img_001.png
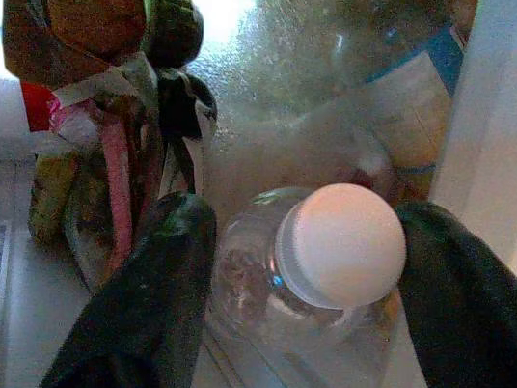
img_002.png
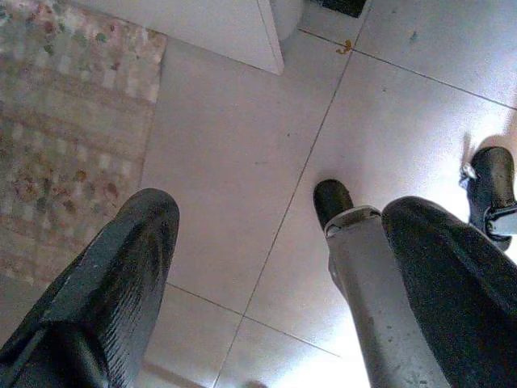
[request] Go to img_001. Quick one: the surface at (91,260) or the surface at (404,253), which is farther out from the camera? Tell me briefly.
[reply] The surface at (91,260), by depth.
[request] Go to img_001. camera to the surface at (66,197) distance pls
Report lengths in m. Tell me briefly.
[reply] The depth is 0.386 m.
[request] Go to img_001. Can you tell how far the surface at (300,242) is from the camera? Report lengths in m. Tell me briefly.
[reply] The depth is 0.089 m.
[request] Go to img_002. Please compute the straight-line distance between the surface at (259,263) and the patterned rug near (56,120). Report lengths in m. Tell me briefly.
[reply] Estimated: 0.530 m.
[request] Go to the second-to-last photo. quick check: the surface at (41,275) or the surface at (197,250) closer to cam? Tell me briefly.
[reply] It looks like the surface at (197,250) is nearer.
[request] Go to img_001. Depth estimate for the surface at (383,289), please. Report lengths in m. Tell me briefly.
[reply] Depth: 0.088 m.
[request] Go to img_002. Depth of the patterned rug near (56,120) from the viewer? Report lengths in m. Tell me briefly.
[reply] Estimated at 0.706 m.
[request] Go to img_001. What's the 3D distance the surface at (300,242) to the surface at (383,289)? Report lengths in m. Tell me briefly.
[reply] I'd say 0.022 m.
